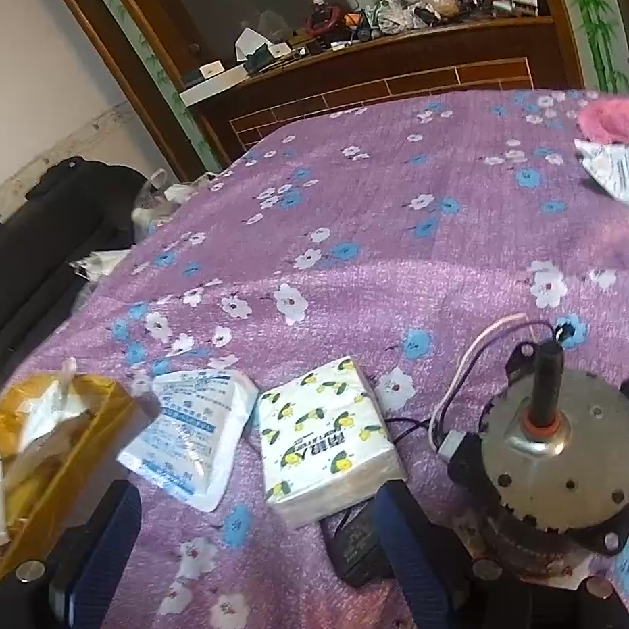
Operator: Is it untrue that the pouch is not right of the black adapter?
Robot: No.
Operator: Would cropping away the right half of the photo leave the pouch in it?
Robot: Yes.
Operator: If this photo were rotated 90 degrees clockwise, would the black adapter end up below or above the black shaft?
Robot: Above.
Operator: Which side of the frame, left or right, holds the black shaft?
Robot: Right.
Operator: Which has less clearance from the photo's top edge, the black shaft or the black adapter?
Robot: The black shaft.
